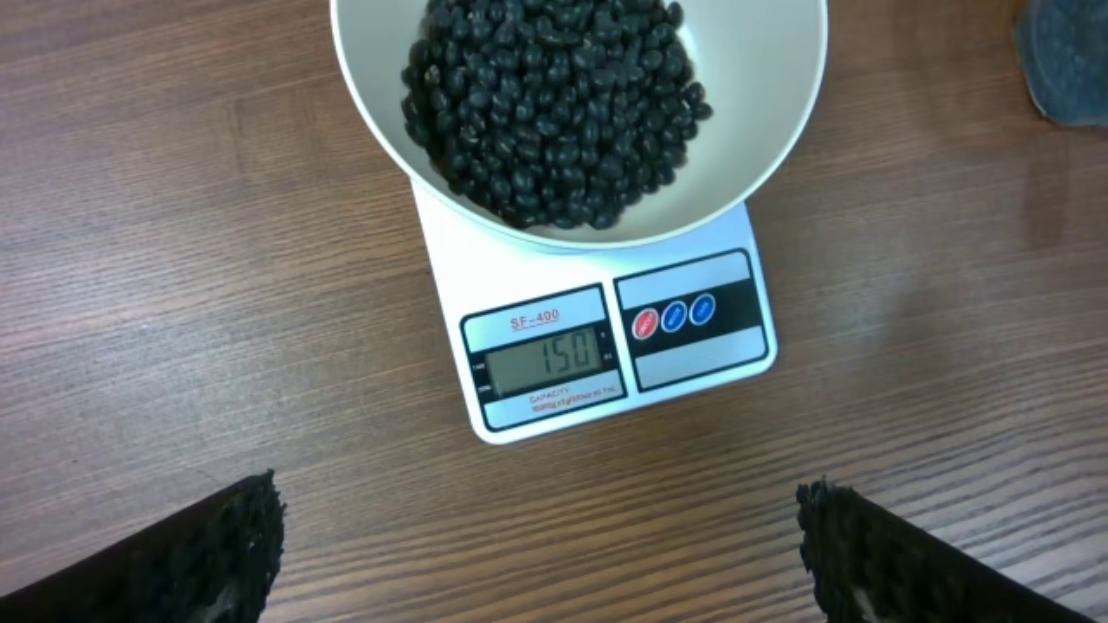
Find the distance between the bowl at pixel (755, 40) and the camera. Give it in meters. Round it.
approximately 0.23 m
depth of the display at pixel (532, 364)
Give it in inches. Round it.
approximately 10 in
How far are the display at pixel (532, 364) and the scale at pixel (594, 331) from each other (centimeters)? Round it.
approximately 3 cm
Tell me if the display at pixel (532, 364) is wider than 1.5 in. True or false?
false
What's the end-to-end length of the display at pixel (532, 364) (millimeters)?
approximately 50 mm
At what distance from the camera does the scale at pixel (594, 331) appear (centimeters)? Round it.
approximately 26 cm
